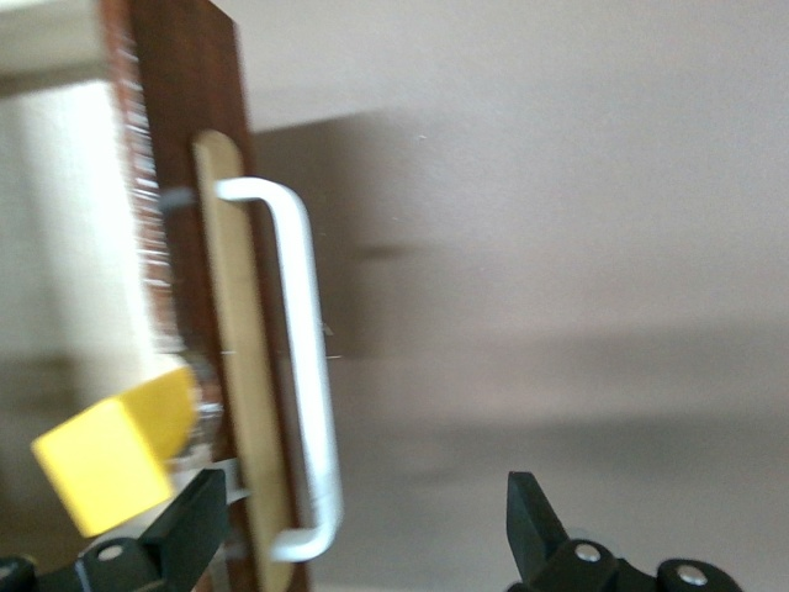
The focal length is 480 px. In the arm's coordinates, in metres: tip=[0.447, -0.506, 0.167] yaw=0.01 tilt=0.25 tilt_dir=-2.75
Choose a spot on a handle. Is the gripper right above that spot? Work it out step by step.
Handle: at (303, 358)
Going straight down, the gripper lands at: (441, 344)
Error right in the picture ≈ -0.040 m
Error up in the picture ≈ 0.030 m, ignoring height (the point only appears below the landing spot because of the viewpoint)
Picture right, in the arm's axes = (cos(yaw), sin(yaw)) = (cos(0.01), sin(0.01)) = (1.000, 0.010)
Picture up, in the arm's axes = (-sin(yaw), cos(yaw)) = (-0.010, 1.000)
Move = error right × picture right + error up × picture up = -0.040 × (1.000, 0.010) + 0.030 × (-0.010, 1.000) = (-0.040, 0.030) m
Goal = tip + move = (0.447, -0.506) + (-0.040, 0.030) = (0.407, -0.476) m
Distance to move = √((-0.040)² + 0.030²) = 0.050 m
Lined up (within 0.02 m)? 0.050 ≥ 0.02, so no
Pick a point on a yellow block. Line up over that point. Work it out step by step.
Yellow block: at (111, 450)
Going straight down, the gripper lands at: (441, 344)
Error right in the picture ≈ -0.115 m
Error up in the picture ≈ -0.004 m
Picture right, in the arm's axes = (cos(yaw), sin(yaw)) = (cos(0.01), sin(0.01)) = (1.000, 0.010)
Picture up, in the arm's axes = (-sin(yaw), cos(yaw)) = (-0.010, 1.000)
Move = error right × picture right + error up × picture up = -0.115 × (1.000, 0.010) + (-0.004) × (-0.010, 1.000) = (-0.115, -0.005) m
Goal = tip + move = (0.447, -0.506) + (-0.115, -0.005) = (0.332, -0.511) m
Distance to move = √((-0.115)² + (-0.005)²) = 0.115 m
Lined up already (within 0.02 m)? 0.115 ≥ 0.02, so no
